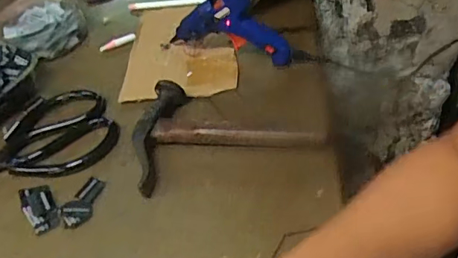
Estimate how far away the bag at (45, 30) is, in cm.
58.3
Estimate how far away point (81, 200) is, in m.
0.41
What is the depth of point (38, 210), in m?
0.40
